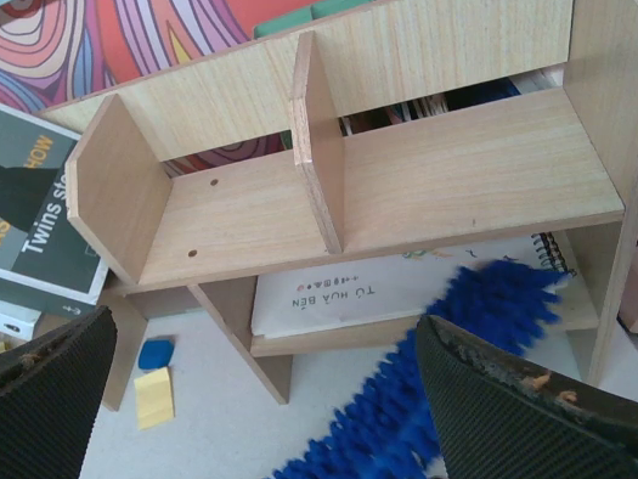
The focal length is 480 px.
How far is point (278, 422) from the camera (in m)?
0.565
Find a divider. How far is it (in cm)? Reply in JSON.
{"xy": [118, 185], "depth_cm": 41.9}
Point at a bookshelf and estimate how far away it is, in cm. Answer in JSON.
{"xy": [560, 158], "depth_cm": 34.3}
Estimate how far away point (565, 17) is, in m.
0.344
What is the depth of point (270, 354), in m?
0.494
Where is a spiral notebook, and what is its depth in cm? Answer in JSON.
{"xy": [394, 286], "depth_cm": 46.0}
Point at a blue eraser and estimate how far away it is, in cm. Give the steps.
Position in the image: (156, 353)
Endpoints: (140, 354), (171, 354)
Size in the image = 171 − 140 = 31 px
Real size ≈ 4.6 cm
Distance = focal length × real size / size in the image = 480 × 4.6 / 31 = 71.2 cm
